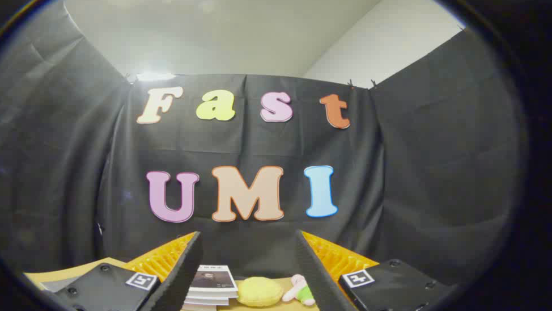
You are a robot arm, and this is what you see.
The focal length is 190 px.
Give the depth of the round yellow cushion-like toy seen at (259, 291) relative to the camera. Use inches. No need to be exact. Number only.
17
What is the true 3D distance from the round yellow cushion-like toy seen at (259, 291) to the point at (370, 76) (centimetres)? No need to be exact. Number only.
156
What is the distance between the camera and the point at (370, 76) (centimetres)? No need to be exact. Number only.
114
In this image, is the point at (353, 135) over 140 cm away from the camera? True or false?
False.
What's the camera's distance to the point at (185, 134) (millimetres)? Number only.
977
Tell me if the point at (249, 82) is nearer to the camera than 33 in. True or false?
False.
